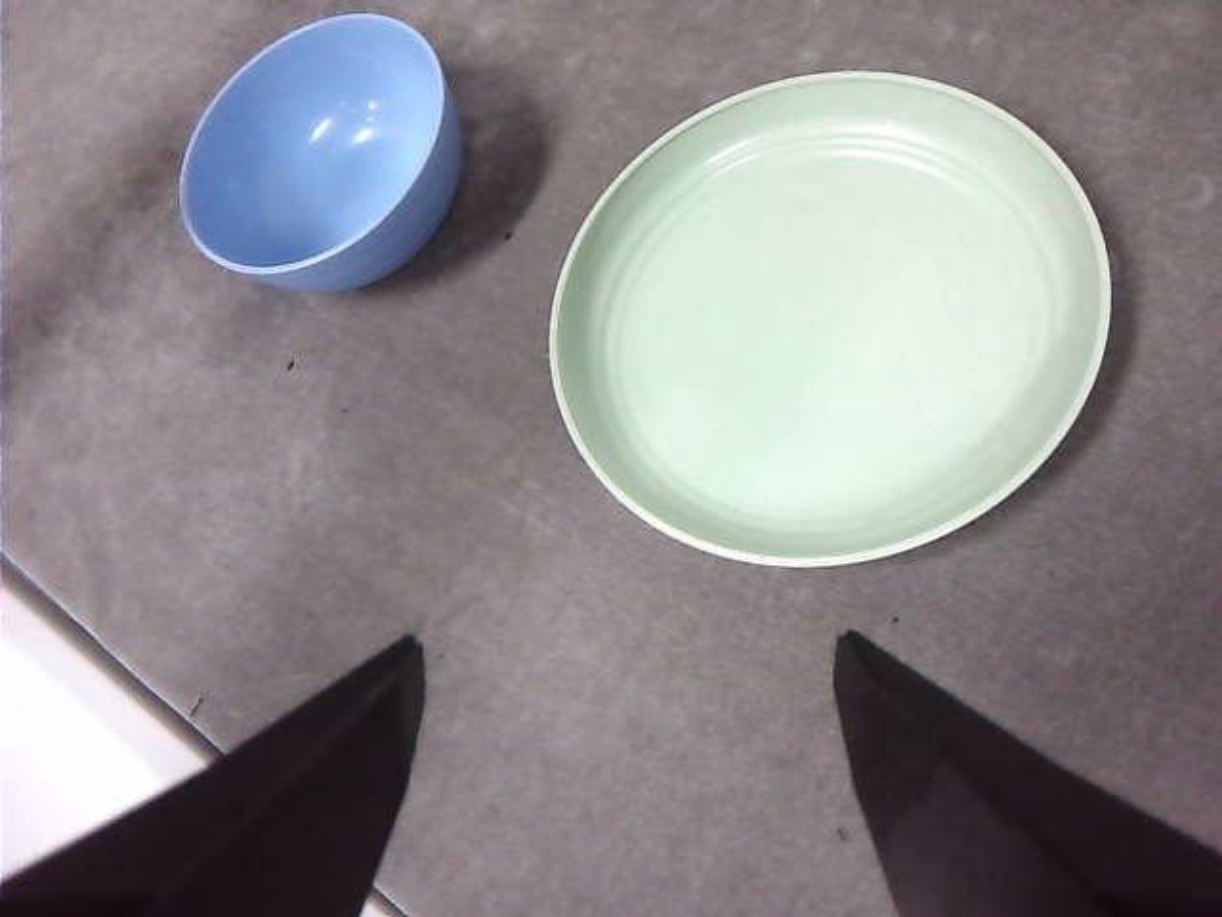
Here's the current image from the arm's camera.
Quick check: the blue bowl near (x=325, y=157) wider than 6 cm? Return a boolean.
true
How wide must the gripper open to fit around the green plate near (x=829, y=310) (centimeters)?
19.9
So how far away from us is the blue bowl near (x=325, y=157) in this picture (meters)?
0.438
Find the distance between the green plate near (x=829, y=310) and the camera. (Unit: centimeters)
33.9
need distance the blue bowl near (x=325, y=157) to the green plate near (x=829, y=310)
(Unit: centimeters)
26.9
